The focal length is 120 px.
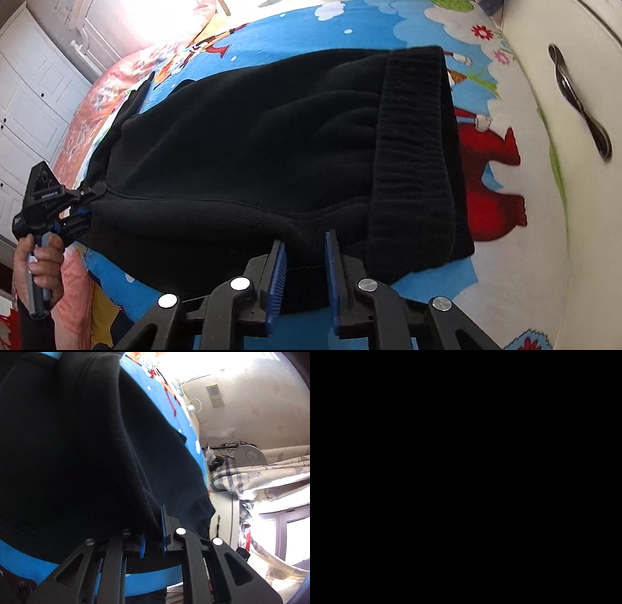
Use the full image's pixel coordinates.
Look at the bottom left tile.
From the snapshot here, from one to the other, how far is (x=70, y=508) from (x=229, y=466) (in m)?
0.830

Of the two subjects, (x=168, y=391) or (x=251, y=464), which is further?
(x=251, y=464)

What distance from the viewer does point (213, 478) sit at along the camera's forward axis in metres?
0.596

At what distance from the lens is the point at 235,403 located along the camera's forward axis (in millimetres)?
527

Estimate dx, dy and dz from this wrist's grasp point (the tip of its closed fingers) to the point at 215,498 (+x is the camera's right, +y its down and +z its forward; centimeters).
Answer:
(30.0, 5.5, 40.3)

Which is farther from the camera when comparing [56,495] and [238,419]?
[238,419]

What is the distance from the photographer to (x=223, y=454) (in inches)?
30.48

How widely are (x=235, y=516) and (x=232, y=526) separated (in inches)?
1.83

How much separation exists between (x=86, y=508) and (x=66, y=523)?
0.024 m

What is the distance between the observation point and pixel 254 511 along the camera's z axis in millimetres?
428

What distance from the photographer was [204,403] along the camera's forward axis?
0.630m

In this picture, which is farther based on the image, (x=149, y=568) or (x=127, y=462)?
(x=149, y=568)

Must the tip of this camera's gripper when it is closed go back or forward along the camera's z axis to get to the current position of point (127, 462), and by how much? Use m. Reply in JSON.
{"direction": "back", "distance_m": 0.056}

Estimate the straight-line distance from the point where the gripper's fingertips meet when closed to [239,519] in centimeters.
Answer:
47.1

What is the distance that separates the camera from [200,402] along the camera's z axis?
631 millimetres

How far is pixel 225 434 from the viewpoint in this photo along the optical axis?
746mm

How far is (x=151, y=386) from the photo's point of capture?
0.655 ft

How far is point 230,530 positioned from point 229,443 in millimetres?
694

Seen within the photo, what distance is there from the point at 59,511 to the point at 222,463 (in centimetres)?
78.1

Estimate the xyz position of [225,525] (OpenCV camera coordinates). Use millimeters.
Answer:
(304, 192, 423)

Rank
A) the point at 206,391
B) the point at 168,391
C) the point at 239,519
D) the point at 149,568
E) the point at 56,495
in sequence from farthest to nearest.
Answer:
the point at 206,391 > the point at 239,519 > the point at 168,391 > the point at 149,568 > the point at 56,495

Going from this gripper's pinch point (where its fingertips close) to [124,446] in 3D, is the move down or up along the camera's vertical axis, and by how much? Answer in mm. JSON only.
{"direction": "up", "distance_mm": 56}

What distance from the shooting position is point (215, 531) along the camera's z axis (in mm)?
431

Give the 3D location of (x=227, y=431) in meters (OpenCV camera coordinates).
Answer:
(0.548, -0.364, 0.722)

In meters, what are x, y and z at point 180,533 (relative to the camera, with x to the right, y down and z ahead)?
(0.017, 0.034, 0.069)

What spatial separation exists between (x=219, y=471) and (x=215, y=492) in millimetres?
128

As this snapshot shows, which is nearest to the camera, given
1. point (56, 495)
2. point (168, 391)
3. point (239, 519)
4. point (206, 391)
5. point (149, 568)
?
point (56, 495)
